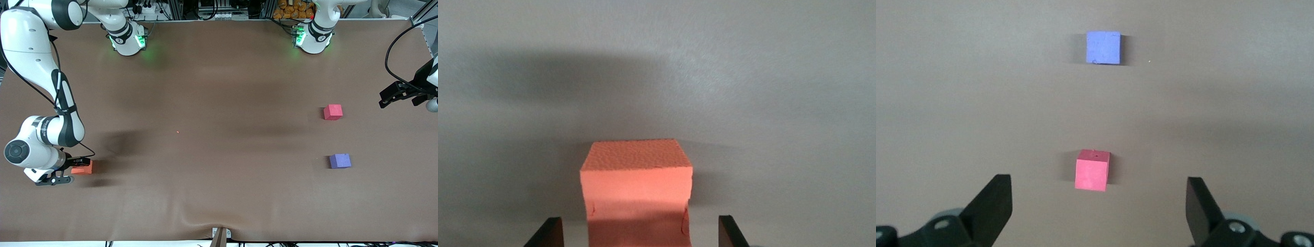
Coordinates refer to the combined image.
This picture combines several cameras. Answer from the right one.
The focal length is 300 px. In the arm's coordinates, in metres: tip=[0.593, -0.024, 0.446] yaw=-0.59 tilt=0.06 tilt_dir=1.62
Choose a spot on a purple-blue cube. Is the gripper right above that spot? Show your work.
Purple-blue cube: at (1103, 47)
Spot straight below the gripper: (1121, 103)
Gap right in the picture ≈ -0.029 m
Gap up in the picture ≈ 0.108 m
Picture right, in the arm's axes = (cos(yaw), sin(yaw)) = (cos(-0.59), sin(-0.59)) = (0.831, -0.556)
Picture up, in the arm's axes = (-sin(yaw), cos(yaw)) = (0.556, 0.831)
Move = gap right × picture right + gap up × picture up = -0.029 × (0.831, -0.556) + 0.108 × (0.556, 0.831) = (0.036, 0.106) m
Target = tip + move = (0.593, -0.024) + (0.036, 0.106) = (0.629, 0.082) m
Length of the move = √(0.036² + 0.106²) = 0.112 m
Lined up (within 0.02 m)? 0.112 ≥ 0.02, so no
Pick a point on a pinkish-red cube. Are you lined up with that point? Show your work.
Pinkish-red cube: at (1092, 170)
Spot straight below the gripper: (1121, 103)
Gap right in the picture ≈ -0.056 m
Gap up in the picture ≈ -0.123 m
Picture right, in the arm's axes = (cos(yaw), sin(yaw)) = (cos(-0.59), sin(-0.59)) = (0.831, -0.556)
Picture up, in the arm's axes = (-sin(yaw), cos(yaw)) = (0.556, 0.831)
Move = gap right × picture right + gap up × picture up = -0.056 × (0.831, -0.556) + (-0.123) × (0.556, 0.831) = (-0.115, -0.071) m
Target = tip + move = (0.593, -0.024) + (-0.115, -0.071) = (0.478, -0.095) m
Length of the move = √((-0.115)² + (-0.071)²) = 0.135 m
Lined up (within 0.02 m)? 0.135 ≥ 0.02, so no
